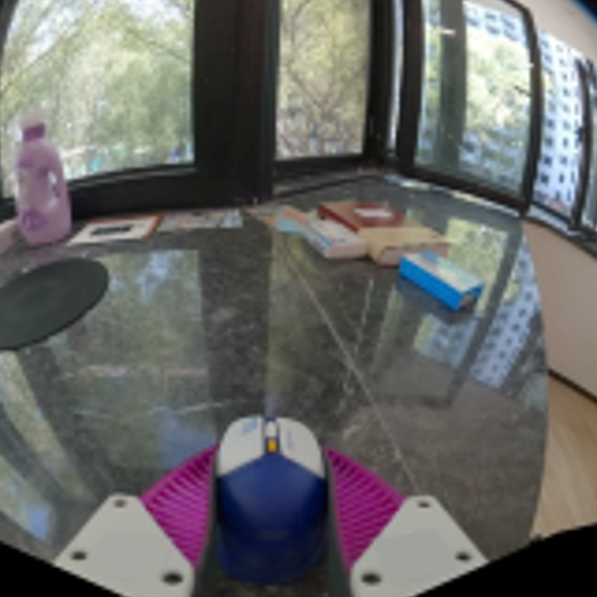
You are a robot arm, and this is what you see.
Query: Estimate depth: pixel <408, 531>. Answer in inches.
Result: 3.0 inches
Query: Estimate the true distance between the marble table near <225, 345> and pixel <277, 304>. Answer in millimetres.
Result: 86 millimetres
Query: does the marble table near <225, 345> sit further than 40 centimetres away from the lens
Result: no
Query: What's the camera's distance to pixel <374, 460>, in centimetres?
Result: 19.7 centimetres
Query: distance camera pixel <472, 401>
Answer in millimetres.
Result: 249 millimetres
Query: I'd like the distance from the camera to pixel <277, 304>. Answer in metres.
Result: 0.351 metres
